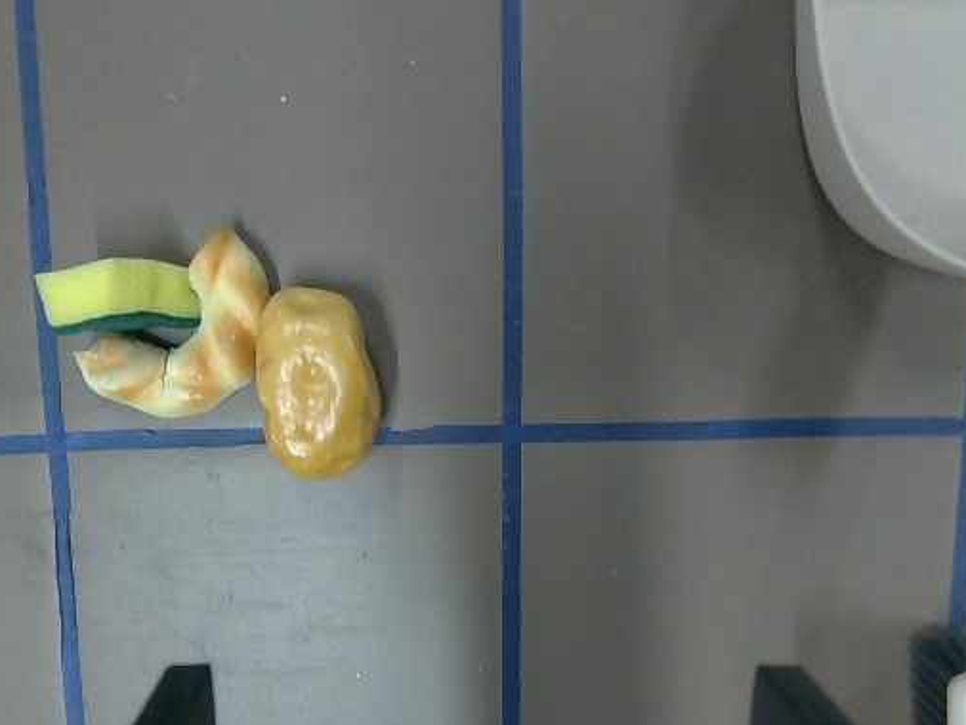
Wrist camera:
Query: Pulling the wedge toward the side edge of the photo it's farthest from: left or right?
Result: right
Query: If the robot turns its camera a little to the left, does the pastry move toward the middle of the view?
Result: yes
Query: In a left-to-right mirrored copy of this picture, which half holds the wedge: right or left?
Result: right
